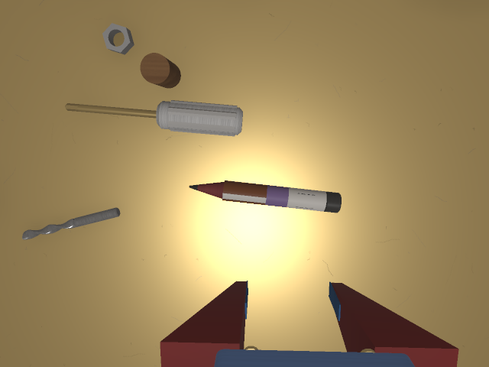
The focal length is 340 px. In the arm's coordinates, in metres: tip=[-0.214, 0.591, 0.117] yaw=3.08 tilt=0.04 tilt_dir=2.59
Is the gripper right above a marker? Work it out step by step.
Marker: at (273, 196)
Going straight down, the gripper lands at: (270, 212)
Error right in the image ~ 0.001 m
Error up in the image ~ 0.019 m
Image right, in the arm's axes = (cos(yaw), sin(yaw)) = (cos(3.08), sin(3.08)) = (-0.998, 0.062)
Image up, in the arm's axes = (-sin(yaw), cos(yaw)) = (-0.062, -0.998)
Move = error right * image right + error up * image up = 0.001 * (-0.998, 0.062) + 0.019 * (-0.062, -0.998) = (-0.002, -0.019) m
Goal = tip + move = (-0.214, 0.591) + (-0.002, -0.019) = (-0.216, 0.572) m
Length of the move = sqrt((-0.002)**2 + (-0.019)**2) = 0.019 m
Lined up (within 0.02 m)? 0.019 < 0.02, so yes
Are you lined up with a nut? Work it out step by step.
Nut: at (111, 34)
Going straight down, the gripper lands at: (270, 212)
Error right in the image ~ -0.127 m
Error up in the image ~ 0.147 m
Image right, in the arm's axes = (cos(yaw), sin(yaw)) = (cos(3.08), sin(3.08)) = (-0.998, 0.062)
Image up, in the arm's axes = (-sin(yaw), cos(yaw)) = (-0.062, -0.998)
Move = error right * image right + error up * image up = -0.127 * (-0.998, 0.062) + 0.147 * (-0.062, -0.998) = (0.118, -0.155) m
Goal = tip + move = (-0.214, 0.591) + (0.118, -0.155) = (-0.096, 0.436) m
Length of the move = sqrt(0.118**2 + (-0.155)**2) = 0.195 m
Lined up (within 0.02 m)? 0.195 >= 0.02, so no
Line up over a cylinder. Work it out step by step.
Cylinder: at (160, 70)
Going straight down, the gripper lands at: (270, 212)
Error right in the image ~ -0.081 m
Error up in the image ~ 0.115 m
Image right, in the arm's axes = (cos(yaw), sin(yaw)) = (cos(3.08), sin(3.08)) = (-0.998, 0.062)
Image up, in the arm's axes = (-sin(yaw), cos(yaw)) = (-0.062, -0.998)
Move = error right * image right + error up * image up = -0.081 * (-0.998, 0.062) + 0.115 * (-0.062, -0.998) = (0.074, -0.120) m
Goal = tip + move = (-0.214, 0.591) + (0.074, -0.120) = (-0.140, 0.471) m
Length of the move = sqrt(0.074**2 + (-0.120)**2) = 0.141 m
Lined up to begin with (within 0.02 m)? 0.141 >= 0.02, so no
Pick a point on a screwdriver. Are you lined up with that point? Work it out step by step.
Screwdriver: at (181, 116)
Going straight down, the gripper lands at: (270, 212)
Error right in the image ~ -0.071 m
Error up in the image ~ 0.084 m
Image right, in the arm's axes = (cos(yaw), sin(yaw)) = (cos(3.08), sin(3.08)) = (-0.998, 0.062)
Image up, in the arm's axes = (-sin(yaw), cos(yaw)) = (-0.062, -0.998)
Move = error right * image right + error up * image up = -0.071 * (-0.998, 0.062) + 0.084 * (-0.062, -0.998) = (0.066, -0.088) m
Goal = tip + move = (-0.214, 0.591) + (0.066, -0.088) = (-0.148, 0.503) m
Length of the move = sqrt(0.066**2 + (-0.088)**2) = 0.110 m
Lined up (within 0.02 m)? 0.110 >= 0.02, so no
